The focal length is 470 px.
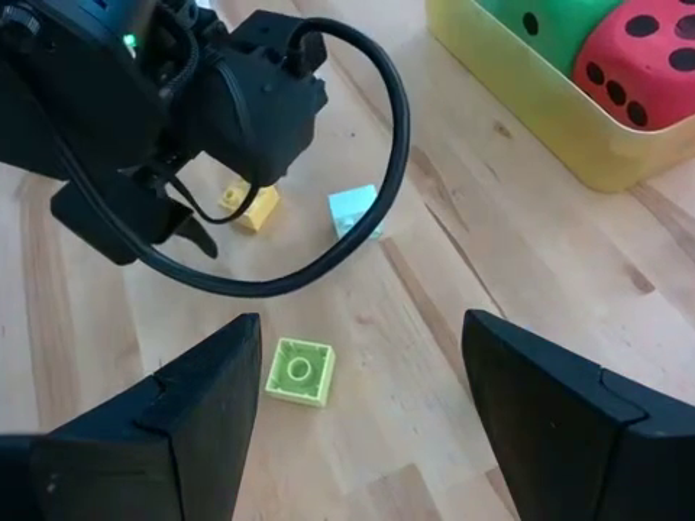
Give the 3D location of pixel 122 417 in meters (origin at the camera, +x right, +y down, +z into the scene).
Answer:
(-0.030, 0.021, 0.060)

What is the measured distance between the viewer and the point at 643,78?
26.8cm

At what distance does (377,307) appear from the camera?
305 mm

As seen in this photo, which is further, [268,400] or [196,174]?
[196,174]

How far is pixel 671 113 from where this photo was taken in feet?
0.874

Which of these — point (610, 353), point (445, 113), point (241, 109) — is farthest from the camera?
point (445, 113)

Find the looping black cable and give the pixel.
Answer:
(400, 133)

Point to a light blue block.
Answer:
[354, 213]

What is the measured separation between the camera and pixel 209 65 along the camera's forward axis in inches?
8.76

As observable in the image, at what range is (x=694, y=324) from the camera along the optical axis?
27.4 centimetres

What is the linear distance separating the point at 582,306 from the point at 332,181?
19.1 cm

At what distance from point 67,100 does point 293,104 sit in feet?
0.343

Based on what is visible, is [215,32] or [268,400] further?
[268,400]

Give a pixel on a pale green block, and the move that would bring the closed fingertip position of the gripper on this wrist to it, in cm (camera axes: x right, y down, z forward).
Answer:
(300, 371), offset (-3.3, 4.6, 16.3)

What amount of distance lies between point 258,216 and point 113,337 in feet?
0.432

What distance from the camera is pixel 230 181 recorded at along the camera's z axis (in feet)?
1.234

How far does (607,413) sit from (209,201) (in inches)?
13.52

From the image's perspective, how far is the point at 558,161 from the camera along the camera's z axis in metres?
0.342

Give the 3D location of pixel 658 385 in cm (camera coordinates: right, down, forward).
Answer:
(16.8, 6.8, 26.0)

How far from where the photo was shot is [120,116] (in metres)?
0.168
